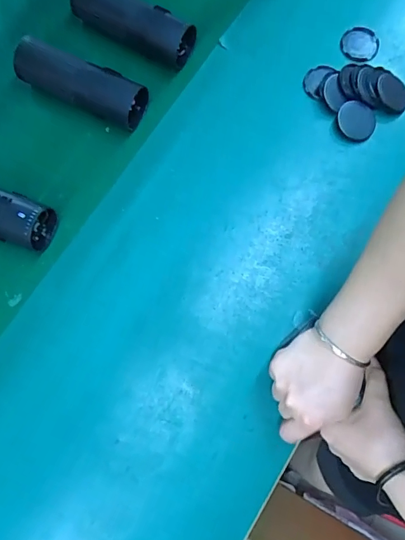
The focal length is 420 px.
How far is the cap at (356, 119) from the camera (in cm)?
53.8
